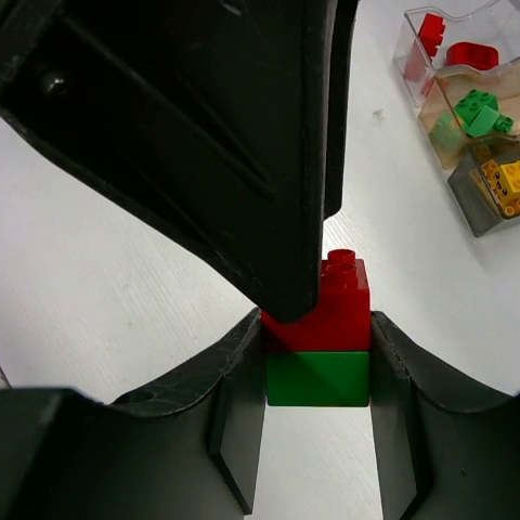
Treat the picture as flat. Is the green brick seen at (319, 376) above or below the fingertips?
In the picture, the green brick seen at (319, 376) is below the fingertips.

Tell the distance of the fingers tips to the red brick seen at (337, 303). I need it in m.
Looks like 0.030 metres.

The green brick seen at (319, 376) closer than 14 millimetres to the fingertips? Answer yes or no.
No

